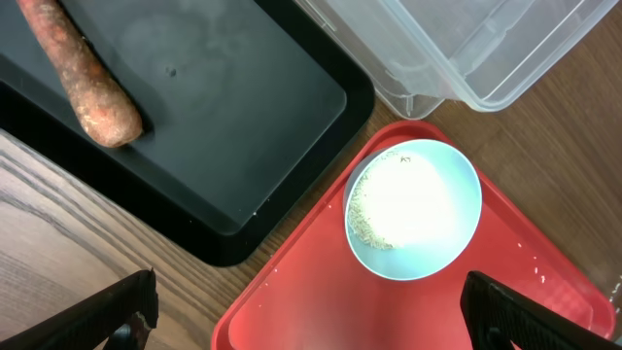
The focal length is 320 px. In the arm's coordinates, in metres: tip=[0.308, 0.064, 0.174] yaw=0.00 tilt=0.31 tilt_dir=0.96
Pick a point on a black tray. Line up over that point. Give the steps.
Black tray: at (245, 137)
Going straight down, the gripper lands at: (273, 172)
Offset right in the picture ~ -0.022 m
Offset up in the picture ~ 0.030 m
Picture right, in the arm's axes = (cos(yaw), sin(yaw)) = (cos(0.00), sin(0.00)) = (1.000, 0.000)
Picture up, in the arm's axes = (-sin(yaw), cos(yaw)) = (0.000, 1.000)
Move = offset right * picture right + offset up * picture up = -0.022 * (1.000, 0.000) + 0.030 * (0.000, 1.000) = (-0.022, 0.030) m
Target = tip + move = (0.308, 0.064) + (-0.022, 0.030) = (0.286, 0.094) m
Length of the move = sqrt((-0.022)**2 + 0.030**2) = 0.037 m
Lined up already (within 0.02 m)? 0.037 >= 0.02, so no
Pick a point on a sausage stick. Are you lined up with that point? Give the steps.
Sausage stick: at (109, 117)
Going straight down, the gripper lands at: (273, 172)
Offset right in the picture ~ -0.110 m
Offset up in the picture ~ 0.048 m
Picture right, in the arm's axes = (cos(yaw), sin(yaw)) = (cos(0.00), sin(0.00)) = (1.000, 0.000)
Picture up, in the arm's axes = (-sin(yaw), cos(yaw)) = (0.000, 1.000)
Move = offset right * picture right + offset up * picture up = -0.110 * (1.000, 0.000) + 0.048 * (0.000, 1.000) = (-0.110, 0.048) m
Target = tip + move = (0.308, 0.064) + (-0.110, 0.048) = (0.198, 0.112) m
Length of the move = sqrt((-0.110)**2 + 0.048**2) = 0.120 m
Lined up (within 0.02 m)? 0.120 >= 0.02, so no
